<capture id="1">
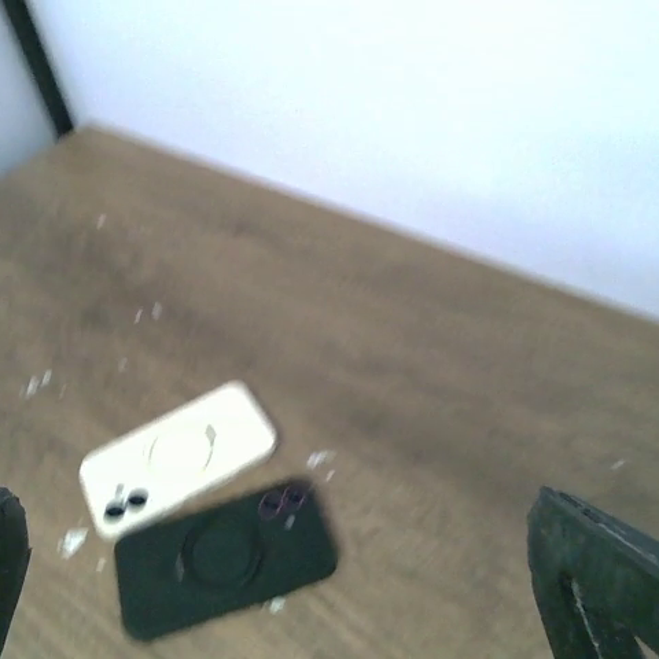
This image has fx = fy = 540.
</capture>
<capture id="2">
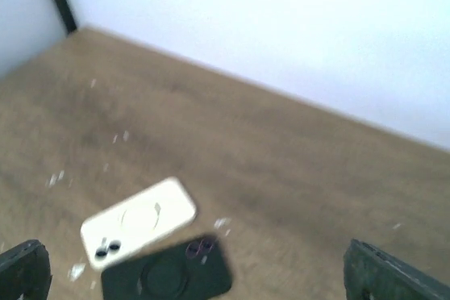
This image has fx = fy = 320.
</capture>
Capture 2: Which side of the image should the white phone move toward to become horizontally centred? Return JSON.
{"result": "right"}
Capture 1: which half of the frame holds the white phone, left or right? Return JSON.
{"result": "left"}
